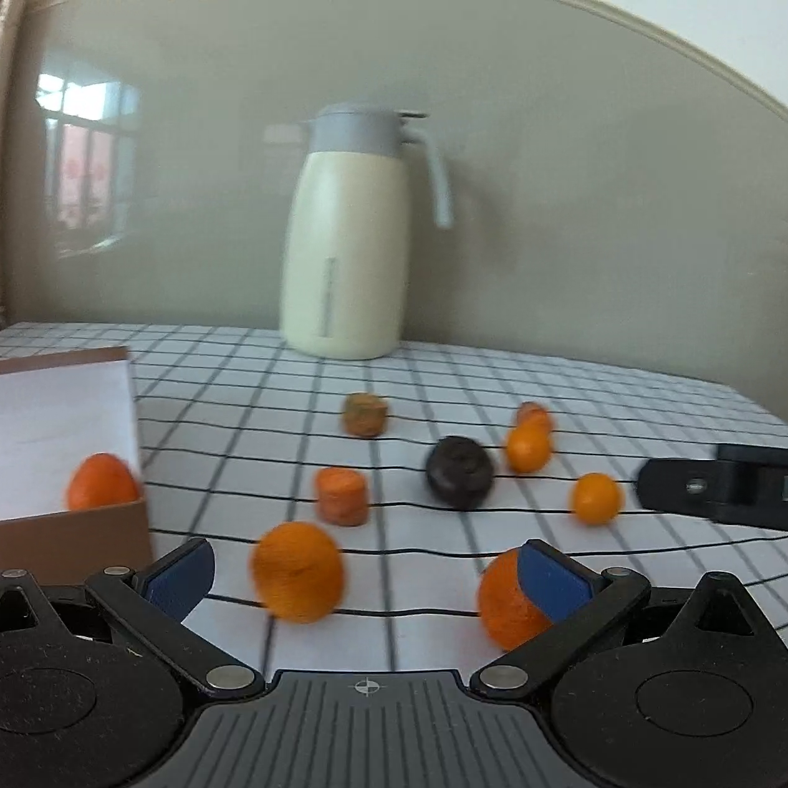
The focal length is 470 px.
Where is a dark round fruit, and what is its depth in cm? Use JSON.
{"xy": [459, 472], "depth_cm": 25.0}
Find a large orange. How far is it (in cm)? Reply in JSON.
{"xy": [298, 580], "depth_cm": 15.7}
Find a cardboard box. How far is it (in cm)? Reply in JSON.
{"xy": [13, 530], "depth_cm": 13.3}
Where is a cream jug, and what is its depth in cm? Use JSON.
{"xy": [346, 250], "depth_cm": 42.8}
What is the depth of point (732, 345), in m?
0.61
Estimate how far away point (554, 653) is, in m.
0.07
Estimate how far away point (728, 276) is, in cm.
56.6
